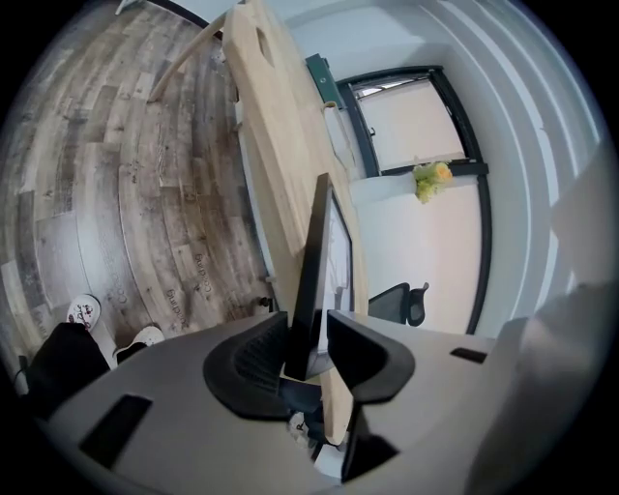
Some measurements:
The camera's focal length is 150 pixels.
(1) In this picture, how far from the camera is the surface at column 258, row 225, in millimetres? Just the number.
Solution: 1069
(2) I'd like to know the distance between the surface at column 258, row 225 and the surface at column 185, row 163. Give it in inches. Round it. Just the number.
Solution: 25
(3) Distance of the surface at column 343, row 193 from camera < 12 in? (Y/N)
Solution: N.
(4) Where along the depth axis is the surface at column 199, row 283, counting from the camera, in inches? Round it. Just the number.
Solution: 25
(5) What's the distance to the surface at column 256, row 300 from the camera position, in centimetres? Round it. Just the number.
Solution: 99
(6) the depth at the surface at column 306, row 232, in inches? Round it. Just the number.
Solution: 5
